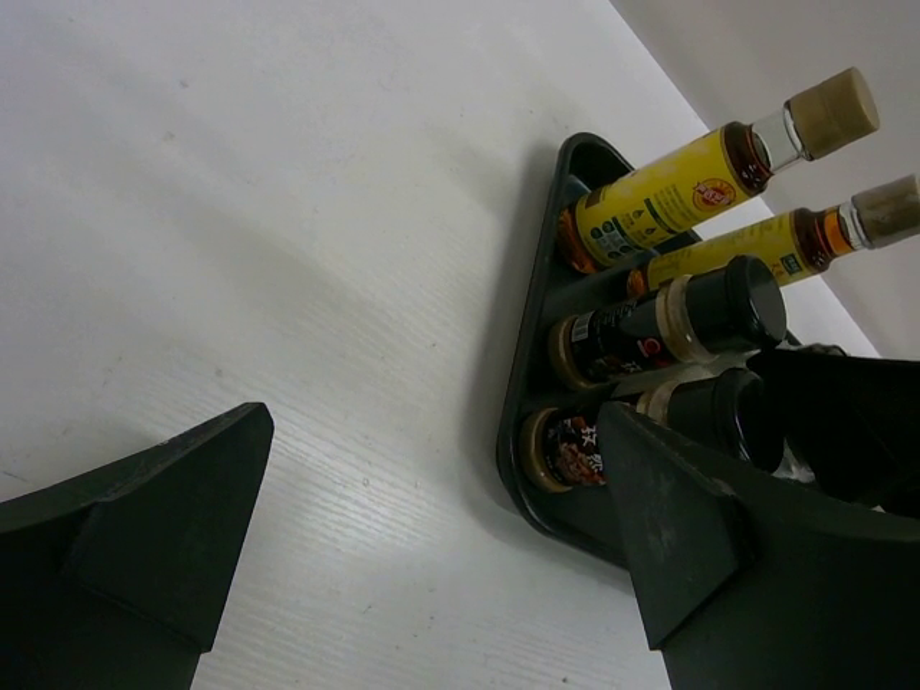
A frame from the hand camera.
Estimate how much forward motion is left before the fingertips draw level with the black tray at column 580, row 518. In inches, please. 1.3
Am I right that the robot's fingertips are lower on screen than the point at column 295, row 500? no
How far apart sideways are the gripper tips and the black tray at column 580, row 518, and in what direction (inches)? 2.8 to the right
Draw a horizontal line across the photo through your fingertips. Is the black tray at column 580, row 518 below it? yes
